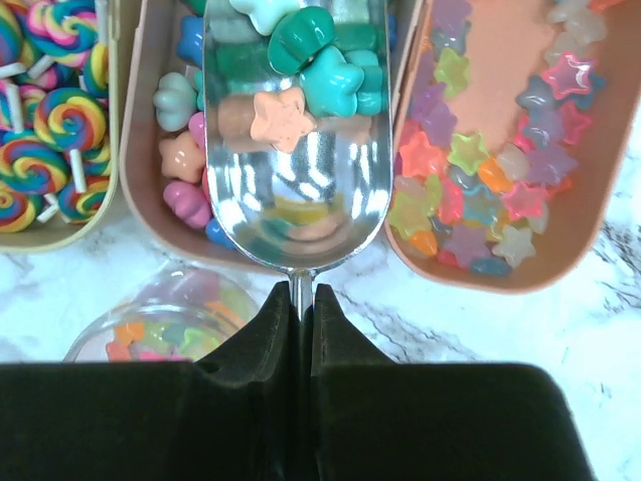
If I'm looking through this camera, how far away is pixel x=500, y=162? (Unit: millimetres) Leave out the unit.
=> 194
Give me the range from the camera to pixel x=3, y=287. (Unit: millimetres) Leave out the unit.
=> 199
i need the depth for pixel x=287, y=256
(Unit: millimetres) Leave out the unit.
=> 123
is pixel x=299, y=19 closer than 60 millimetres to the camera
=> no
I'd like to know how much farther pixel x=574, y=106 is than pixel x=279, y=91 from where the camera is. (Unit: millimetres) Leave out the unit.
=> 59
What's the distance from my viewpoint to pixel x=132, y=107? (Unit: millimetres) Leave out the unit.
=> 147
